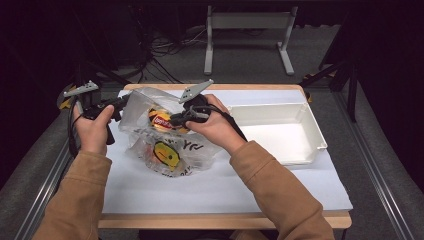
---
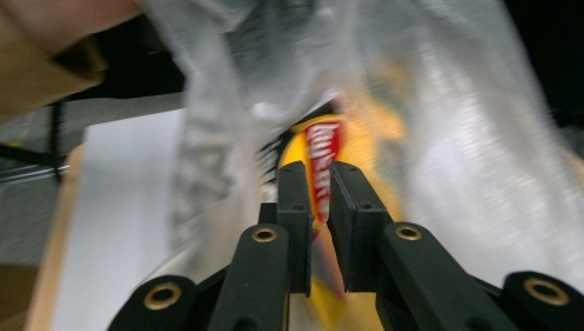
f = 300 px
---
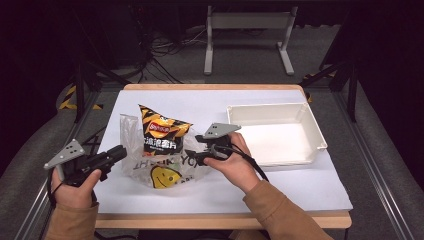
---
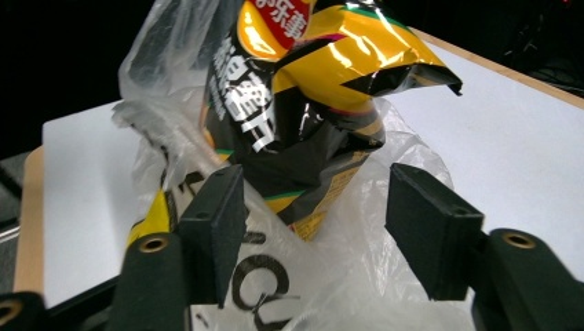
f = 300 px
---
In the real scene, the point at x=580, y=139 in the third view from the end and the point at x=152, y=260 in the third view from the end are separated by 1.654 metres, point to point.
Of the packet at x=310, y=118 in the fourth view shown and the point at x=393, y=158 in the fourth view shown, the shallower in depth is the packet at x=310, y=118 in the fourth view shown.
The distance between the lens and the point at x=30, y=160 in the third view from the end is 1.140 metres.
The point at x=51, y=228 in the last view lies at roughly 0.244 metres from the camera.
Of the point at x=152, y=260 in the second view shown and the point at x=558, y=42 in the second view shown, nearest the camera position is the point at x=152, y=260 in the second view shown.
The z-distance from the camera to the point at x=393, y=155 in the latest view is 0.271 metres.
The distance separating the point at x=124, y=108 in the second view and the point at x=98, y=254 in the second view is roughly 1.338 metres.
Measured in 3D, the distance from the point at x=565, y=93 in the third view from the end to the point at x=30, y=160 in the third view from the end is 2.131 metres.
